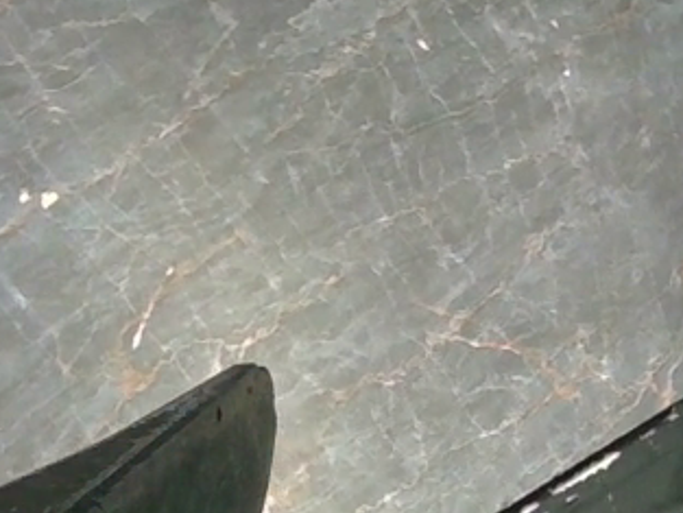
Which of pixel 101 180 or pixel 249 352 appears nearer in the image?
pixel 101 180

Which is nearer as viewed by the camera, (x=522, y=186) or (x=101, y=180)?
(x=101, y=180)

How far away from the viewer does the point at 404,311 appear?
16.69 inches

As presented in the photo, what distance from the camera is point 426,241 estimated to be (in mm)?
424

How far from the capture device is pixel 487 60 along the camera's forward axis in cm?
42.7

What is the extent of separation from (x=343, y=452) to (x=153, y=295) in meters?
0.11

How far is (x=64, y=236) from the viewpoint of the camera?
1.189 ft

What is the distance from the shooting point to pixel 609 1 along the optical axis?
452 millimetres

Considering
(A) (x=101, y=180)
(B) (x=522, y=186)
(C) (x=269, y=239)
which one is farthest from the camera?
(B) (x=522, y=186)

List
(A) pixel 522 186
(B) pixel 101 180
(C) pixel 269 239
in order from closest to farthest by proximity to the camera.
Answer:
(B) pixel 101 180 → (C) pixel 269 239 → (A) pixel 522 186

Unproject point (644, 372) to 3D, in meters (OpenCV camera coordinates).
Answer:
(0.163, 0.063, 0.489)

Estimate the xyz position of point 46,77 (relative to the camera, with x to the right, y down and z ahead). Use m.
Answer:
(-0.098, -0.062, 0.354)

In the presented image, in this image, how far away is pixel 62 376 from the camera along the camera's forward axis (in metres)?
0.37

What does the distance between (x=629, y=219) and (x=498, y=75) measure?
0.11 m

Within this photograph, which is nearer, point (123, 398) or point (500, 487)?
point (123, 398)

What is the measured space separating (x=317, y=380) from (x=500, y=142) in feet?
0.45

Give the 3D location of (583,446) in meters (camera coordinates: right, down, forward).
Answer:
(0.126, 0.099, 0.476)

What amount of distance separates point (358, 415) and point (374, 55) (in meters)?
0.15

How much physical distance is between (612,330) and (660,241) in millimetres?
56

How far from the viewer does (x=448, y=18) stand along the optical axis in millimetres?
415

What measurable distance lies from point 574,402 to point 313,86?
208 millimetres

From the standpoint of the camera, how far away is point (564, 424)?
1.542 ft

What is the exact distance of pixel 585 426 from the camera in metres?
0.48
